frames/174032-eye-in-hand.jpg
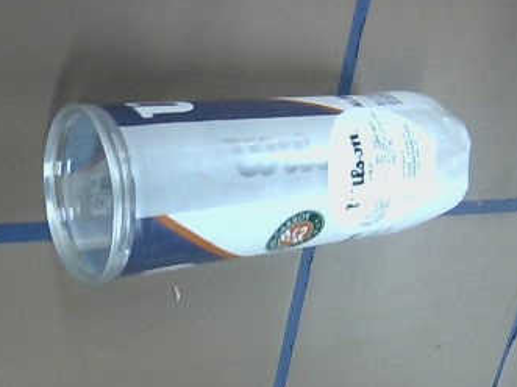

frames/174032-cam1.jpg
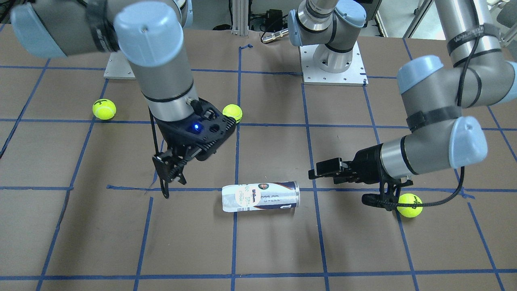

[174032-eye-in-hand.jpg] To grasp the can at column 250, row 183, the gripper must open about 0.069 meters.
